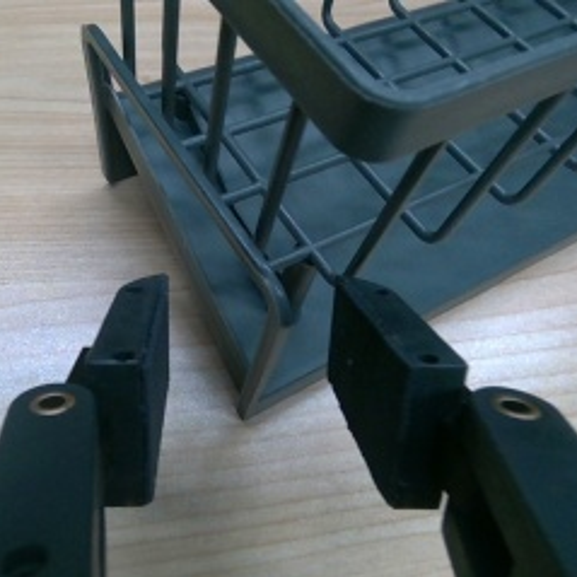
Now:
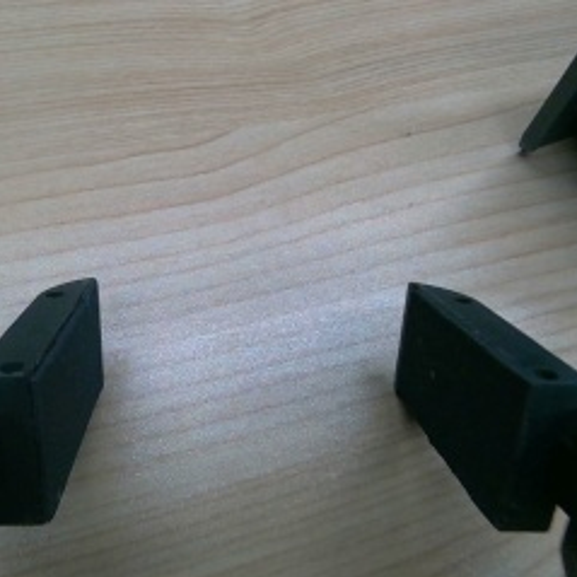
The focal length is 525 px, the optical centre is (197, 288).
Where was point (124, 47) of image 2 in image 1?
hidden
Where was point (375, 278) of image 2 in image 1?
hidden
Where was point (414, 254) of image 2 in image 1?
hidden
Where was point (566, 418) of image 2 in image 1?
on the gripper
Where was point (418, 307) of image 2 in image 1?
on the gripper
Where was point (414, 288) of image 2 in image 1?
on the gripper
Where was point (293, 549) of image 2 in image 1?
out of view
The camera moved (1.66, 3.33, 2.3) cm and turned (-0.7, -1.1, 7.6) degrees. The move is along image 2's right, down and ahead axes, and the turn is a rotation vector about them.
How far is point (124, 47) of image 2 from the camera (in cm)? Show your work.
Same point in image 1: hidden, so can't triangulate
Estimated depth ≈ 16.0 cm
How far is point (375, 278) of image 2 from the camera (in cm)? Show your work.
Same point in image 1: hidden, so can't triangulate
Estimated depth ≈ 12.0 cm
